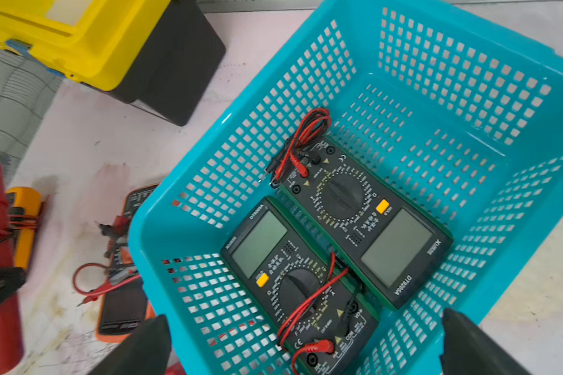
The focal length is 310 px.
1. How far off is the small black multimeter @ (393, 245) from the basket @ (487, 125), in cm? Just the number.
14.7
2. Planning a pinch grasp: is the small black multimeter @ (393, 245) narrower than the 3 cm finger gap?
No
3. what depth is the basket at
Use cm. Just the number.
30.7
